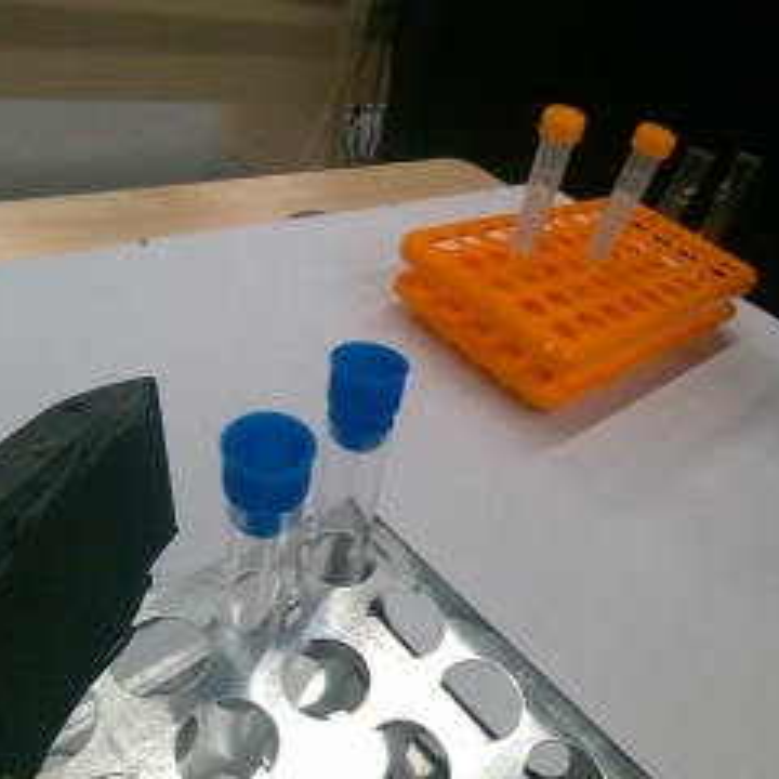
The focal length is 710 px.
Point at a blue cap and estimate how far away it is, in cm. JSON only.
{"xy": [267, 439], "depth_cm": 12.6}
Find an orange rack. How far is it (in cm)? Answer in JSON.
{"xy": [559, 316], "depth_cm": 36.0}
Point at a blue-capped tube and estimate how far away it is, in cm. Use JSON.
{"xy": [368, 365], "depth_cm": 14.7}
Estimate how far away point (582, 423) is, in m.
0.38
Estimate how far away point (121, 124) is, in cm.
215.2
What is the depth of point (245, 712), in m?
0.14
